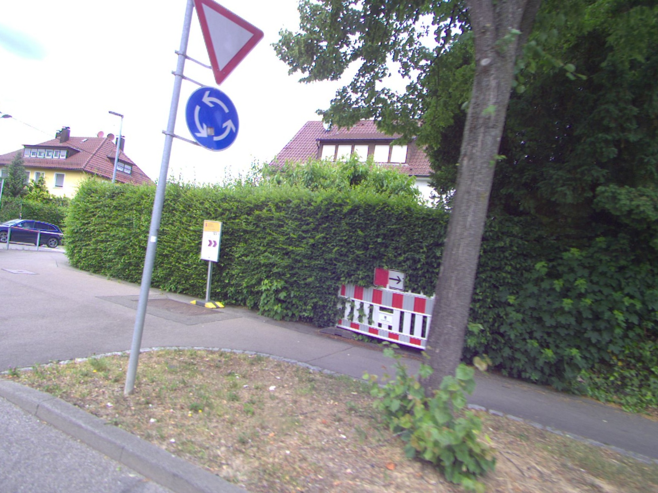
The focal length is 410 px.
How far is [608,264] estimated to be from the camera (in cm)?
576

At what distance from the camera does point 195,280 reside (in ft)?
31.2

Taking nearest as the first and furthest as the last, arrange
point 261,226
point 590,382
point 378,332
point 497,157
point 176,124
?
point 497,157
point 176,124
point 590,382
point 378,332
point 261,226

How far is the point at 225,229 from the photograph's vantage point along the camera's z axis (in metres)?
9.04

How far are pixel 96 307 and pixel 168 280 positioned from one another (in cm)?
292

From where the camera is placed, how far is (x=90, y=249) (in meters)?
11.6

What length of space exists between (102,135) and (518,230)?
50.5 m

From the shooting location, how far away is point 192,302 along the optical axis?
8704 millimetres

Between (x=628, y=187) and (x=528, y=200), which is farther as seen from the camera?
(x=528, y=200)

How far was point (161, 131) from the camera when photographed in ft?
11.8

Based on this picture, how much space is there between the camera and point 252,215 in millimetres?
8790

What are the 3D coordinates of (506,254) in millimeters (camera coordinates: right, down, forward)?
(2734, 120, 6438)

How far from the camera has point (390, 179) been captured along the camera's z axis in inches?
462

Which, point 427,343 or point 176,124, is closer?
point 176,124

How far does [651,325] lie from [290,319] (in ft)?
19.3

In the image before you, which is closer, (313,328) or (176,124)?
(176,124)

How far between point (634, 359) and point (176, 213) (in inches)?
358

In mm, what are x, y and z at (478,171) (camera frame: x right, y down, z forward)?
(1125, -546, 3158)

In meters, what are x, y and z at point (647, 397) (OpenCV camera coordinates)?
(4.45, 2.04, 5.87)

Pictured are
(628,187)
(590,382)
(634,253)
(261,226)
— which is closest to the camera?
(628,187)

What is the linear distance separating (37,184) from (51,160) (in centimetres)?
885

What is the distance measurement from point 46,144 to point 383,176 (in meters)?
48.9

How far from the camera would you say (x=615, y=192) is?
490cm
